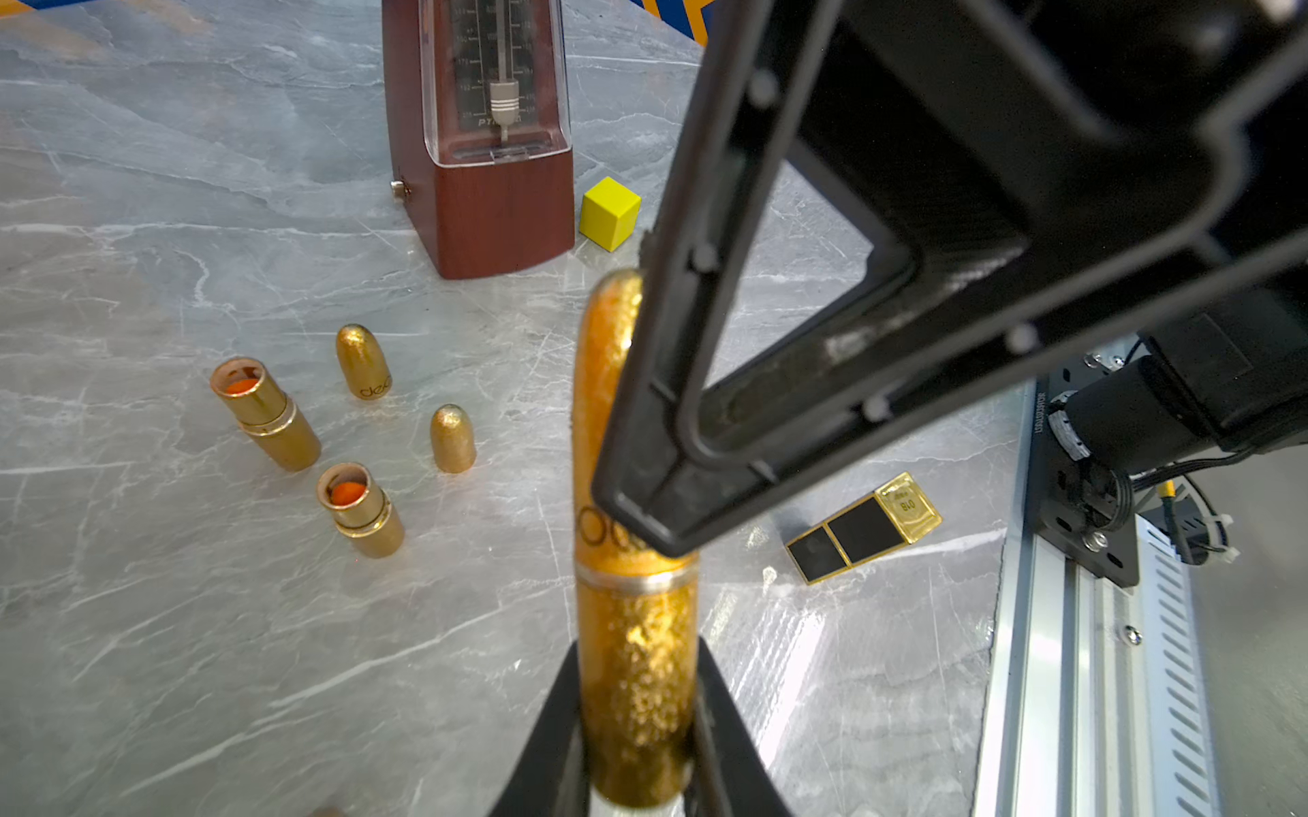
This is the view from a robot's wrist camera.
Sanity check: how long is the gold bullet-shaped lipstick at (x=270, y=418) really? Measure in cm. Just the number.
5.6
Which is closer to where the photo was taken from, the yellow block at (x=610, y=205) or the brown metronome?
brown metronome
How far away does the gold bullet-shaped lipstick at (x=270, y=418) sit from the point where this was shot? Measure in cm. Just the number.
17.6
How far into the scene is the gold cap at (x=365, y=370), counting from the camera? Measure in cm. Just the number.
21.7
